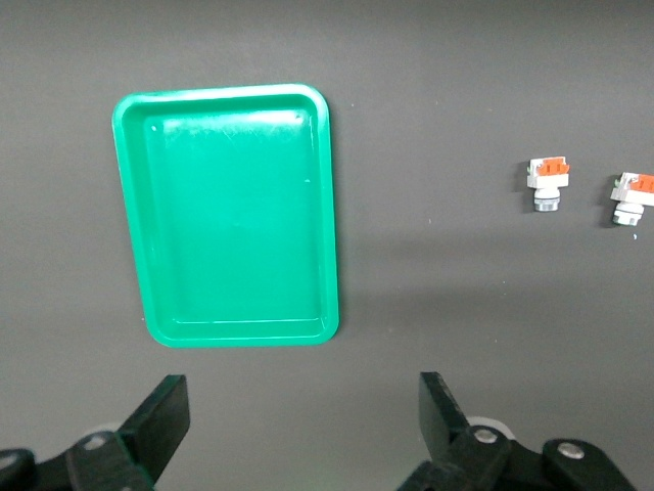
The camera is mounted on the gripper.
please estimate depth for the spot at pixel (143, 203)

51.0 centimeters from the camera.

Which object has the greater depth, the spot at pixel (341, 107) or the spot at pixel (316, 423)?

Farther: the spot at pixel (316, 423)

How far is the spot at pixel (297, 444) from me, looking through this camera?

Its depth is about 61.0 centimeters.

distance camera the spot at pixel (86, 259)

55.2 centimeters, roughly.

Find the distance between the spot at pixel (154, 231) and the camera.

Estimated at 52.8 centimeters.

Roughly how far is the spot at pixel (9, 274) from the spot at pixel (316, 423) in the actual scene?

Around 49.6 centimeters, point to point.

